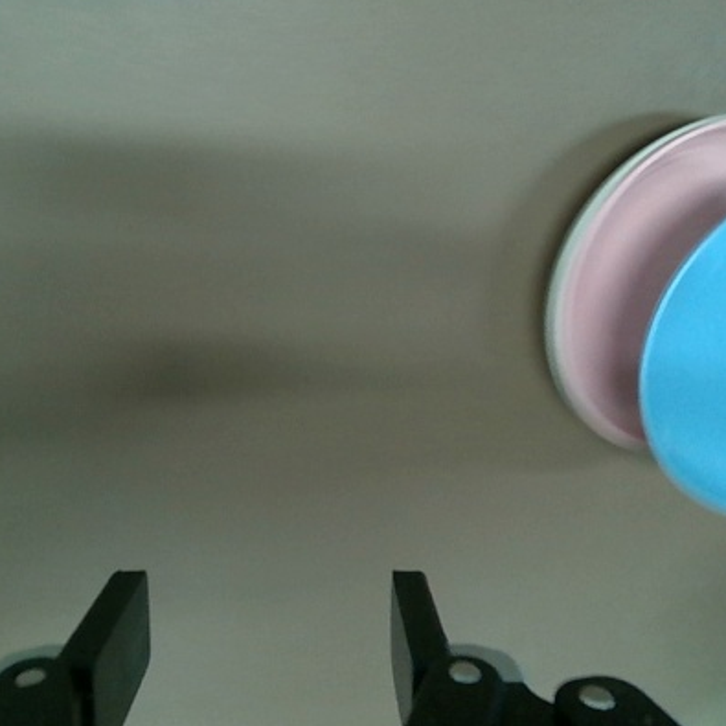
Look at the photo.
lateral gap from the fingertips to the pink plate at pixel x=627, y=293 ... Right by 19 centimeters.
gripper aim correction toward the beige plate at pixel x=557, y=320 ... Right by 15 centimeters, up by 5 centimeters.
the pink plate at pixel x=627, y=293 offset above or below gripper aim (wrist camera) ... Up by 7 centimeters.
